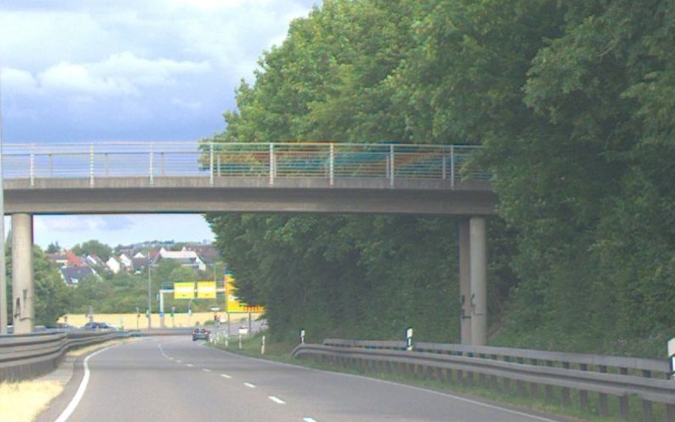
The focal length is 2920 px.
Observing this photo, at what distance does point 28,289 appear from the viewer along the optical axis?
246ft

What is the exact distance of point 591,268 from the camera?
253 feet

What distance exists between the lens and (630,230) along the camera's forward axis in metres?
67.0

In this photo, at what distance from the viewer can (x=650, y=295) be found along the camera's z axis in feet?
217

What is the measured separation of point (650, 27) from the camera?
156 ft

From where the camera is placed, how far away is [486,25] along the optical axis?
6631 cm

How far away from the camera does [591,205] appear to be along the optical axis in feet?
256

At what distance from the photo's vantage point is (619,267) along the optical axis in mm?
72932
